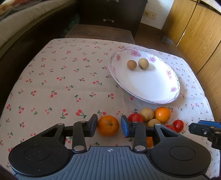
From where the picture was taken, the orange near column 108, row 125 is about 14cm away.
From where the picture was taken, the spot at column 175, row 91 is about 21cm away.
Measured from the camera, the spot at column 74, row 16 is 60cm away.
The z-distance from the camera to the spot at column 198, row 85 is 29cm.
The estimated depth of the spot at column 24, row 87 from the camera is 17cm.
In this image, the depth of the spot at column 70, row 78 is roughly 21cm.
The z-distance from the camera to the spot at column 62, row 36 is 52cm.
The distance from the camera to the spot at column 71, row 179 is 3cm.
